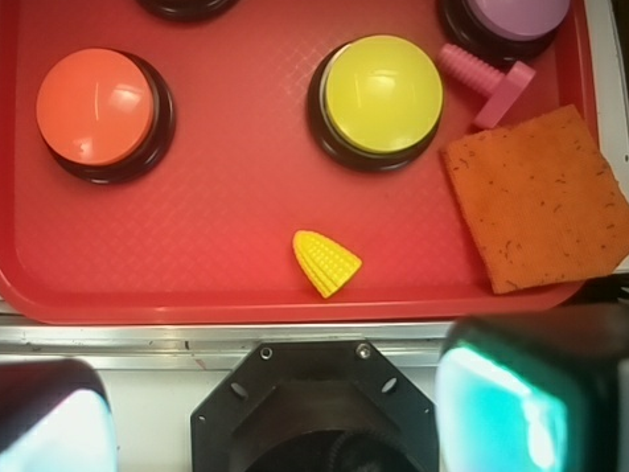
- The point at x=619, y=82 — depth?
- Depth: 32.2 cm.
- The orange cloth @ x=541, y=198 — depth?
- Depth: 27.6 cm.
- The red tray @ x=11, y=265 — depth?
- Depth: 26.0 cm.
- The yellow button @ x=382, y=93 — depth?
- Depth: 25.7 cm.
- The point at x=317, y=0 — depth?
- Depth: 29.1 cm.
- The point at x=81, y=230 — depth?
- Depth: 26.9 cm.
